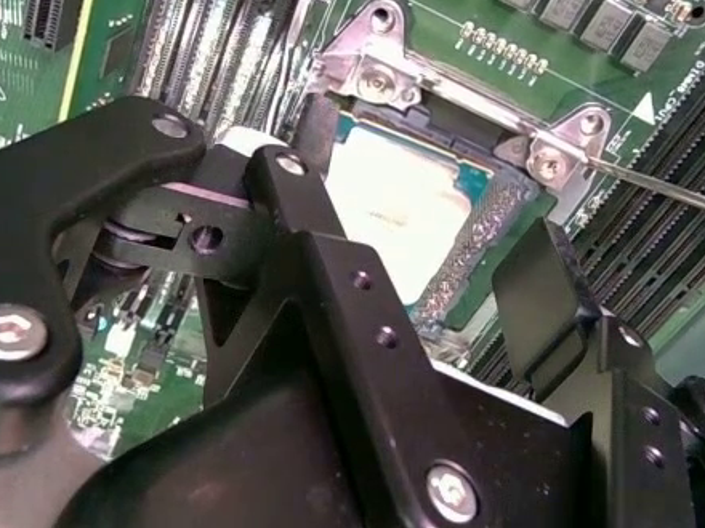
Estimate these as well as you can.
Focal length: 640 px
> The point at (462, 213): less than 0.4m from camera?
Yes
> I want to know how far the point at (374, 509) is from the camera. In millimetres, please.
Around 65mm
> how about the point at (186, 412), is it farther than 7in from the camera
Yes
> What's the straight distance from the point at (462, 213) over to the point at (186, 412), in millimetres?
Around 126mm
